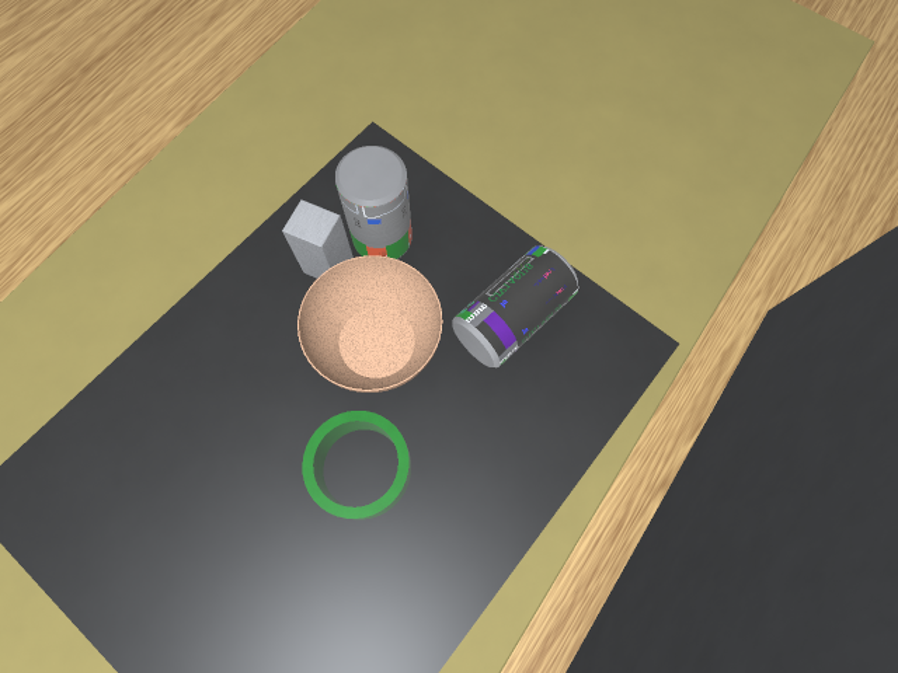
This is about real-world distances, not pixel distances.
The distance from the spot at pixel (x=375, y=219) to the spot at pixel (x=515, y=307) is 15.7 cm.
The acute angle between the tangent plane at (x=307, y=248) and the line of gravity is 1 degree.
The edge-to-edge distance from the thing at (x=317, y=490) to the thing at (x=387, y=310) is 1.7 cm.
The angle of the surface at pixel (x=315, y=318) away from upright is 22 degrees.
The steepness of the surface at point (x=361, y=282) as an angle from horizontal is 64 degrees.
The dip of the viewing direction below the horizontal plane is 71 degrees.
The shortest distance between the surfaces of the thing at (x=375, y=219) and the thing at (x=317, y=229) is 0.8 cm.
